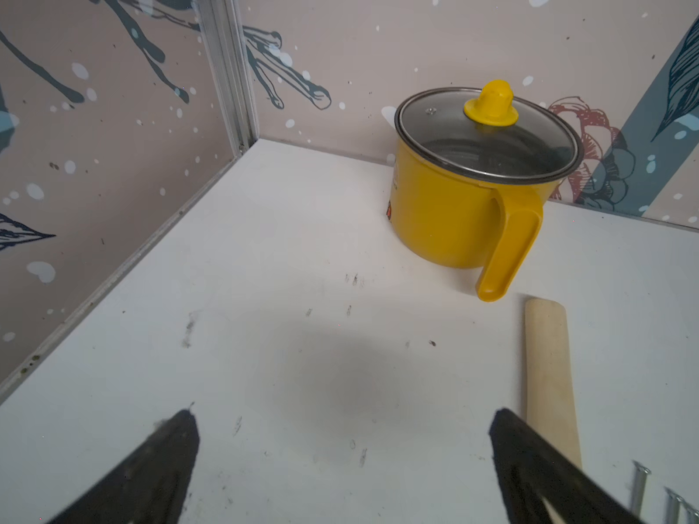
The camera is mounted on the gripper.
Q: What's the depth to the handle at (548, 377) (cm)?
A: Looks like 24.6 centimeters.
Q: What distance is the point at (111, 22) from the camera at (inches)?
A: About 11.6 inches.
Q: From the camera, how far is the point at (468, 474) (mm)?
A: I'd say 219 millimeters.
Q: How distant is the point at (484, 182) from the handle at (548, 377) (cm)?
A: My estimate is 15.7 centimeters.
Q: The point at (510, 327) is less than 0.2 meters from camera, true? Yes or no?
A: No.
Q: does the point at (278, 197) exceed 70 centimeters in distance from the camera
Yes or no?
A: No.
